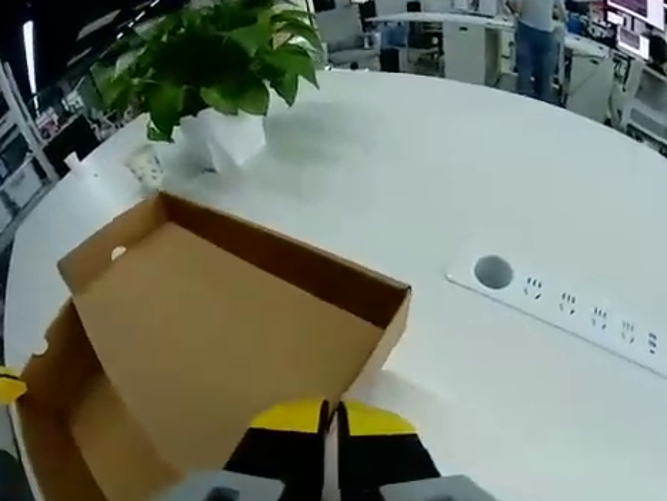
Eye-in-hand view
Which sits closer to the camera, the point at <107, 196> or the white power strip located at <569, 310>, in this frame?
=> the white power strip located at <569, 310>
Is the point at <543, 456> nearer the camera than the point at <300, 143>, or is it the reverse?
=> the point at <543, 456>
How far does the point at <370, 216> lie from the point of view of this shot? Use inches.
=> 14.0 in
